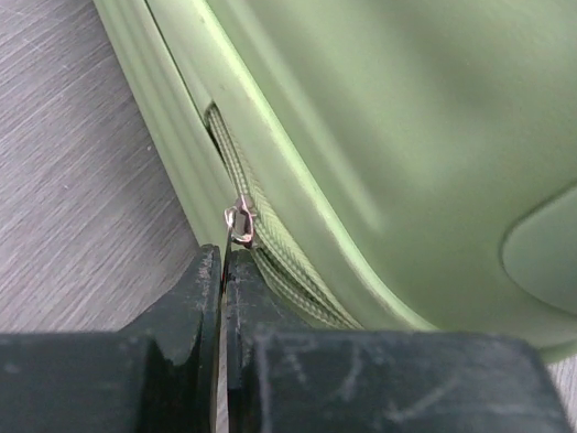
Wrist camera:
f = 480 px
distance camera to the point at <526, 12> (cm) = 7.5
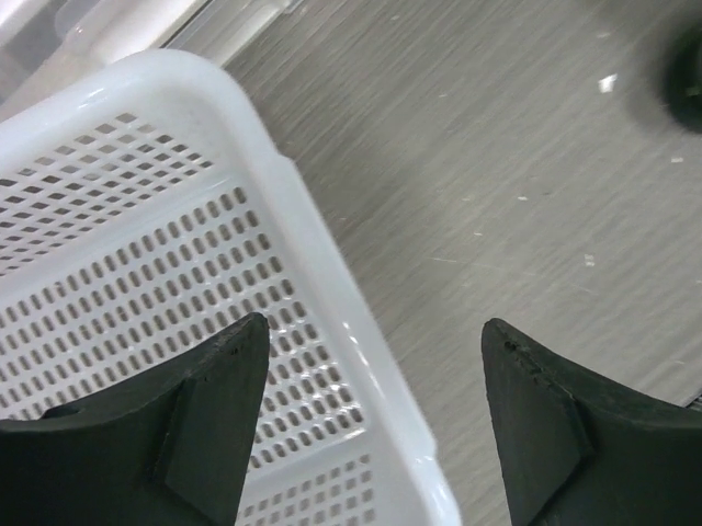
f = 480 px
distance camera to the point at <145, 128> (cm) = 22.4
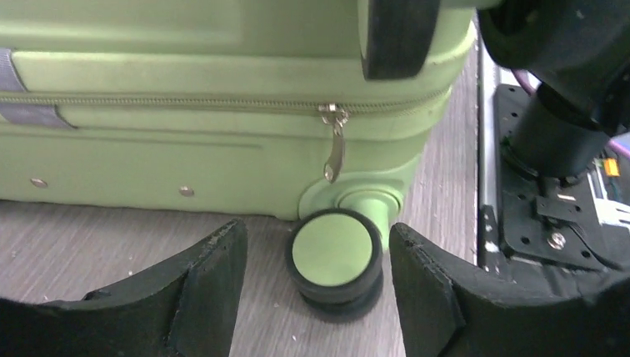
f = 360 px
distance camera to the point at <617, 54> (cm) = 18.8
